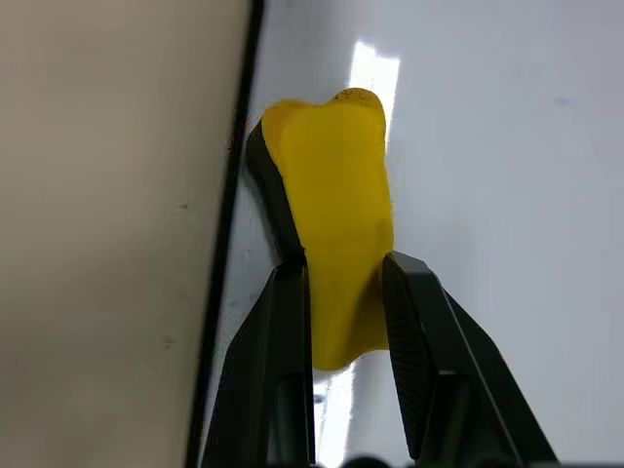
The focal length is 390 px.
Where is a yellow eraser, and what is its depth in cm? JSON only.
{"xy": [334, 210], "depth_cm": 9.2}
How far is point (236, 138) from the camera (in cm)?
10.8
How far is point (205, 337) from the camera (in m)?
0.11
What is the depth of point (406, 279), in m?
0.08
